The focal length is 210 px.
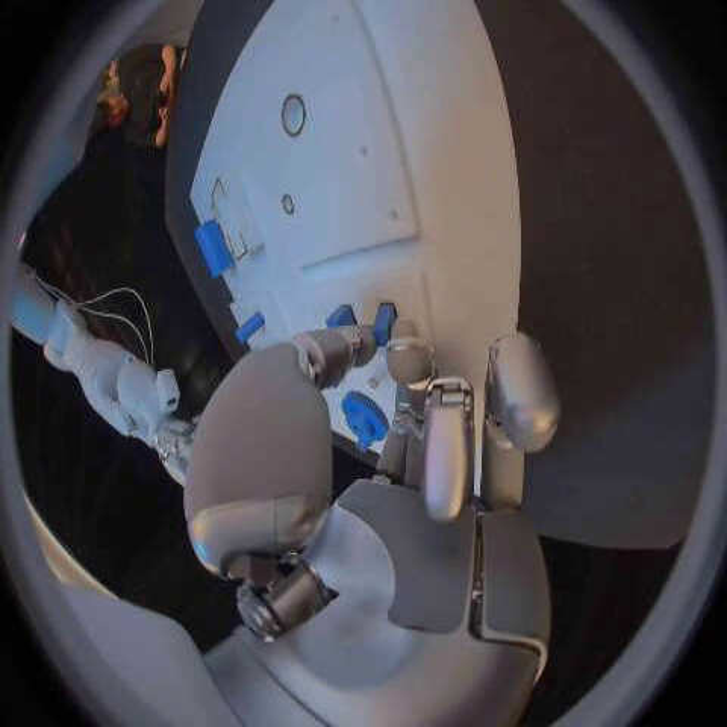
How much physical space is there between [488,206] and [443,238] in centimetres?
2.7

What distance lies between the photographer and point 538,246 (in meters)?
0.072

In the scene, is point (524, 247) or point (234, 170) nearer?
point (524, 247)

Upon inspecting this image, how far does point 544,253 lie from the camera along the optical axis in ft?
0.237

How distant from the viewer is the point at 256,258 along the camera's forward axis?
19.8cm

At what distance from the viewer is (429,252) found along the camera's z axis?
10.3 centimetres

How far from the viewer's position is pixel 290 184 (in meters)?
0.118

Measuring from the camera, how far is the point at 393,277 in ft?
0.397

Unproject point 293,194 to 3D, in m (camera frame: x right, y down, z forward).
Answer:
(-0.053, -0.095, 0.121)

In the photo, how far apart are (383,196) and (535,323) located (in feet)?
0.324

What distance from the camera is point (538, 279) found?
80 mm

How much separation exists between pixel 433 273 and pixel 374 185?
0.050 m

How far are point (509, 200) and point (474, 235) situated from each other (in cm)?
2.2

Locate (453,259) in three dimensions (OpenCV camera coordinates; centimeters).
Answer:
(4.5, -4.4, 9.8)

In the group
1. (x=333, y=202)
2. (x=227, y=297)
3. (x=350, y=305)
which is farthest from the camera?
(x=227, y=297)

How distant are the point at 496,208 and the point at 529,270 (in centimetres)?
3.1

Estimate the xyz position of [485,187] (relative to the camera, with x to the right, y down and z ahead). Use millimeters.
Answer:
(53, -64, 71)

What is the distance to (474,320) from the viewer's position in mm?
109

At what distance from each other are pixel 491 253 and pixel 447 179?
0.117 feet

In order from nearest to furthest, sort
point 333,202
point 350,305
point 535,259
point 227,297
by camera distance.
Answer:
point 535,259
point 333,202
point 350,305
point 227,297

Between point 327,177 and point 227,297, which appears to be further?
point 227,297

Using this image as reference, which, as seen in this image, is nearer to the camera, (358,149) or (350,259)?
(358,149)

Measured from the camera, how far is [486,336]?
10.9cm
